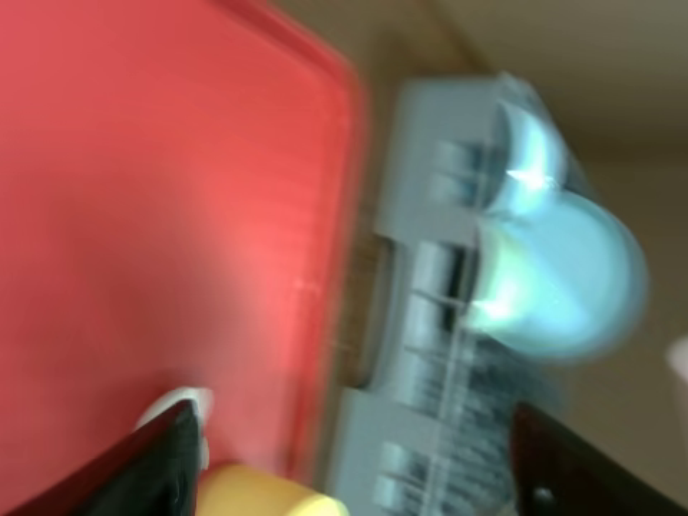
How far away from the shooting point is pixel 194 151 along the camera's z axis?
28.7 cm

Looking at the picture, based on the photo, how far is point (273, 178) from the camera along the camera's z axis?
1.112 feet

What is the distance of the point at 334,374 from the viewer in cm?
43.0

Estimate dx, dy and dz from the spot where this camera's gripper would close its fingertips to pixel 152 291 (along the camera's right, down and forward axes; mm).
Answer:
(-115, -14, 182)

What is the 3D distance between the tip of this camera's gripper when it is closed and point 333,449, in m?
0.38

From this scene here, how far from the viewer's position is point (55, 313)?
9.37 inches

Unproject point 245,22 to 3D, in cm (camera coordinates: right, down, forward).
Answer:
(-6.4, -15.3, 30.3)

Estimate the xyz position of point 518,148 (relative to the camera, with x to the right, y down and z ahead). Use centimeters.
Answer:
(15.2, -9.6, 40.1)

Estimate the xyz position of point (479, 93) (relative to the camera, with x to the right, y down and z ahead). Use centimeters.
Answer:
(12.4, -15.0, 42.1)

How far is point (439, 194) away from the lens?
1.409 ft

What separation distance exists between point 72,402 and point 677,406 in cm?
85.2

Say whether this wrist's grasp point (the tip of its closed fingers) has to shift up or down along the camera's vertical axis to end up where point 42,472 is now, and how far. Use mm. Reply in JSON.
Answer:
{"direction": "down", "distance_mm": 77}

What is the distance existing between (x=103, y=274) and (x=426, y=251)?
0.885ft

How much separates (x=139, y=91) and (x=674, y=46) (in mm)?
535

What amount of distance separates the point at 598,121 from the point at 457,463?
1.811 feet

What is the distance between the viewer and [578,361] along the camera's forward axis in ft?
2.69

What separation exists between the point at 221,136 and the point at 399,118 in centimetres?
21.7

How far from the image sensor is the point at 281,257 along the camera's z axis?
355 millimetres

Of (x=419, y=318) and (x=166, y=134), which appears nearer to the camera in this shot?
(x=166, y=134)

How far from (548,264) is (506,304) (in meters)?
0.16

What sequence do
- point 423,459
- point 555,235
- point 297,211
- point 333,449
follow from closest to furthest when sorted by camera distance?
point 297,211, point 423,459, point 333,449, point 555,235

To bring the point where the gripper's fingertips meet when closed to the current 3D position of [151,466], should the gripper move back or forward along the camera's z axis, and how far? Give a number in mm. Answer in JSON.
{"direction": "back", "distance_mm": 21}

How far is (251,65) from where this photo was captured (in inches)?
12.29

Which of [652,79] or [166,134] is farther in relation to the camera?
[652,79]

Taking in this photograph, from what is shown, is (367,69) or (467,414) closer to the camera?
(367,69)

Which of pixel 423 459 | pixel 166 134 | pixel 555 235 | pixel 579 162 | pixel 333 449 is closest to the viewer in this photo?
pixel 166 134

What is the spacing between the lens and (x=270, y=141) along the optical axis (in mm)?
332
